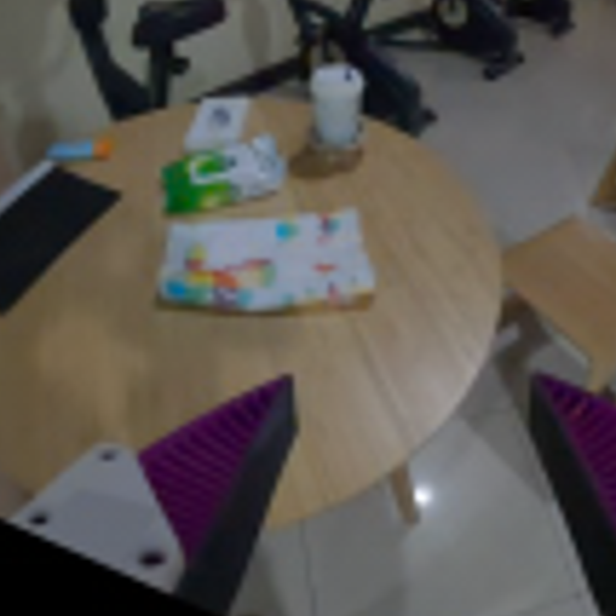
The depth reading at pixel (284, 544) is 1.32 m.
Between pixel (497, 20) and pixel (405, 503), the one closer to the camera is pixel (405, 503).
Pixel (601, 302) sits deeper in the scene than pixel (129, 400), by 0.48 m.
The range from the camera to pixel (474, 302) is 0.64 m.
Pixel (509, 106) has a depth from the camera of 2.68 m.
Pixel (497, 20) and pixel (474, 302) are 2.96 m apart.
